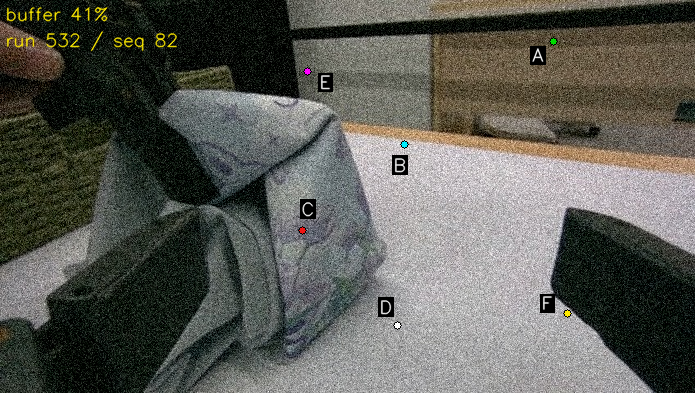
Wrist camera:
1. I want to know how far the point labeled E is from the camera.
181.4 centimetres
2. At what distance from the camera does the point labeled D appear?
22.5 centimetres
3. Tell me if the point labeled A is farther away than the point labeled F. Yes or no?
yes
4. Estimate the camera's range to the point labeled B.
48.4 centimetres
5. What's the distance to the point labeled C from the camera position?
19.9 centimetres
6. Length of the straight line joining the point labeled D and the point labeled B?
30.4 centimetres
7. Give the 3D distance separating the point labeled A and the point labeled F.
139.4 centimetres
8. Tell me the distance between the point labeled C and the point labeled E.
175.5 centimetres
